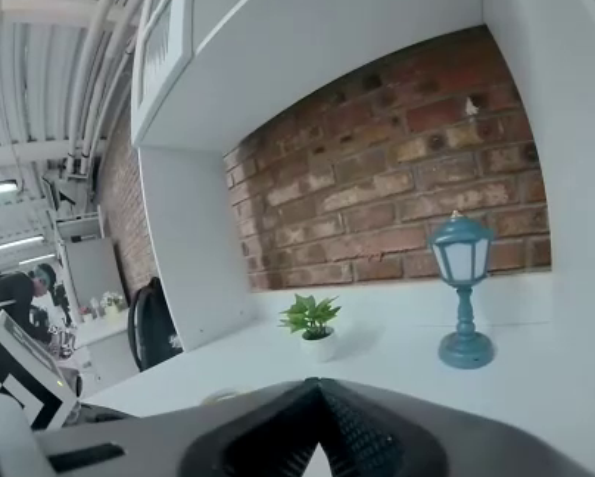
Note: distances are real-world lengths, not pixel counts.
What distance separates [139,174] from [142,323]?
115.8cm

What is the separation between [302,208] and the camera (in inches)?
23.54

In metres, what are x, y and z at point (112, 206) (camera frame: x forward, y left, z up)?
(2.174, 2.077, 0.413)

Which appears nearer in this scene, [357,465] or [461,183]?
[357,465]

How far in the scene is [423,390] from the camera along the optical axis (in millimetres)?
197

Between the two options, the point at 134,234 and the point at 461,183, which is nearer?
the point at 461,183

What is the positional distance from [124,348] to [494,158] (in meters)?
1.643

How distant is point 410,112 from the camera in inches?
15.97

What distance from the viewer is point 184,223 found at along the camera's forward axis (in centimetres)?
54.9

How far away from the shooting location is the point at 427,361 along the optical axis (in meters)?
0.245

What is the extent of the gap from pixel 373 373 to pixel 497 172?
0.414 m

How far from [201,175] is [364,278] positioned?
0.518 m

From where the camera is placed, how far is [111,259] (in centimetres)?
207.9

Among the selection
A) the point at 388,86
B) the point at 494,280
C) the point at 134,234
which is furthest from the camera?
the point at 134,234

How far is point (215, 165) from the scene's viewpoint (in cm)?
65.0

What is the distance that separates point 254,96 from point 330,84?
7.79 inches

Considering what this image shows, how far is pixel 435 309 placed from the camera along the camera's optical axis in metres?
0.333

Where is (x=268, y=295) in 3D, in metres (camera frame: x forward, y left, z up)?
(0.601, 0.081, -0.155)

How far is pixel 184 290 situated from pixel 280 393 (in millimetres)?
517

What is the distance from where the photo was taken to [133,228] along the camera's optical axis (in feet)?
5.487

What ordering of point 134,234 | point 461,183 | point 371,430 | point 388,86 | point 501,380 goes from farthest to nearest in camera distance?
point 134,234 > point 388,86 > point 461,183 > point 501,380 > point 371,430

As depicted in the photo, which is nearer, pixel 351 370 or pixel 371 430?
pixel 371 430

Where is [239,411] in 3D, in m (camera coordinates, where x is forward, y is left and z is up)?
(0.064, 0.022, -0.060)
